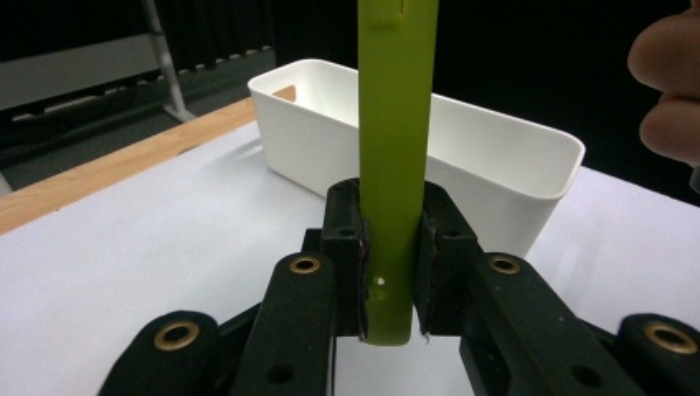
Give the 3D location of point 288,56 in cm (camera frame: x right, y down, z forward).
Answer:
(-24.6, -57.5, 145.4)

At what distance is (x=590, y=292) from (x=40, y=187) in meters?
0.540

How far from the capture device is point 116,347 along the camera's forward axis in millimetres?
230

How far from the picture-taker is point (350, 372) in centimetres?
22.3

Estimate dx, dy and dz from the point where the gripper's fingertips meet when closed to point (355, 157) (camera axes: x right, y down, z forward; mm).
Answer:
(-5, -39, 175)

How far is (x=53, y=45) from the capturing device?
1560 mm

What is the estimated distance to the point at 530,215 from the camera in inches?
8.64

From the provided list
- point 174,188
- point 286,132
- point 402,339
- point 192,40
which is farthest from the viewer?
point 192,40

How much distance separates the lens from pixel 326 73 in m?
0.379

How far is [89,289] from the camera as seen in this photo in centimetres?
26.3

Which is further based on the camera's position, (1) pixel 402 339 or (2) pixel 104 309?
(2) pixel 104 309

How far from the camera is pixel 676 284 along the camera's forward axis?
28.5cm

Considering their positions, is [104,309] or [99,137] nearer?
[104,309]

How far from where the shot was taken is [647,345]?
0.180 ft

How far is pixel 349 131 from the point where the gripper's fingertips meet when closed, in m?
0.174

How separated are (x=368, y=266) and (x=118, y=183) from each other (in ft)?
1.191

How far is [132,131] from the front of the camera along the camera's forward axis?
1.668 metres

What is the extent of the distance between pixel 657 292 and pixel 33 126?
2.236m

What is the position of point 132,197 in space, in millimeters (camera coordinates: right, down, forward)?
(-210, -1, 346)

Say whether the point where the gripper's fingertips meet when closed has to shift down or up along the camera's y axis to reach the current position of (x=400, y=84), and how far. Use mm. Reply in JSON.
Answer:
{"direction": "up", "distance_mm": 30}

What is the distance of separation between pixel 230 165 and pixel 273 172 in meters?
0.050

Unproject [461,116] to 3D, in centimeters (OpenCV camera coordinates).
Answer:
(9.9, -7.1, 31.2)

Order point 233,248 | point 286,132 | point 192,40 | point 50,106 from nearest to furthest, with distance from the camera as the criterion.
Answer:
point 233,248 < point 286,132 < point 50,106 < point 192,40

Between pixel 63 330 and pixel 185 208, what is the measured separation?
5.18 inches

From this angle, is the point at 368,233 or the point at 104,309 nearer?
the point at 368,233

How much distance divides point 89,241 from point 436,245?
326mm

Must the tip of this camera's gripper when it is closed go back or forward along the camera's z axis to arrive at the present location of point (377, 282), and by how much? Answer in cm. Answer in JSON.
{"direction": "back", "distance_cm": 1.8}
